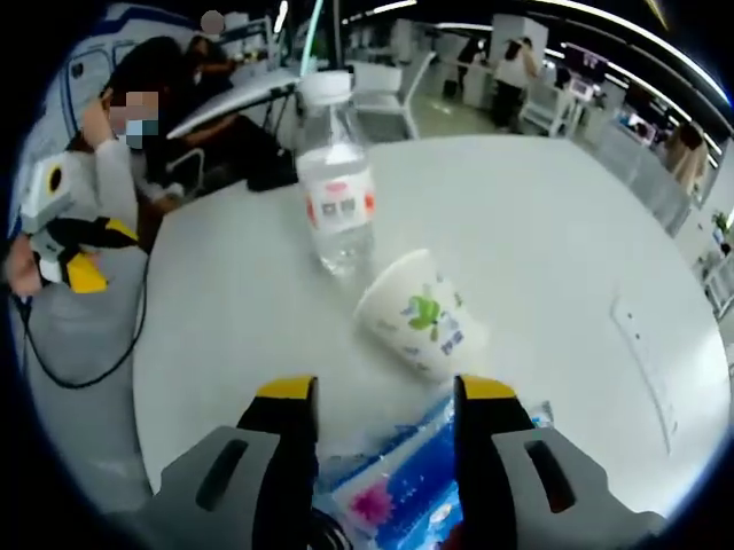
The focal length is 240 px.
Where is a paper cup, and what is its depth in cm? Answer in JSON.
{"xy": [414, 308], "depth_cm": 14.9}
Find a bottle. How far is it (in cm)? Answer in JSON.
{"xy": [333, 166], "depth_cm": 14.4}
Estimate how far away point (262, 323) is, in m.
0.203
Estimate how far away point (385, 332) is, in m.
0.157
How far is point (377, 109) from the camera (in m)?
1.229
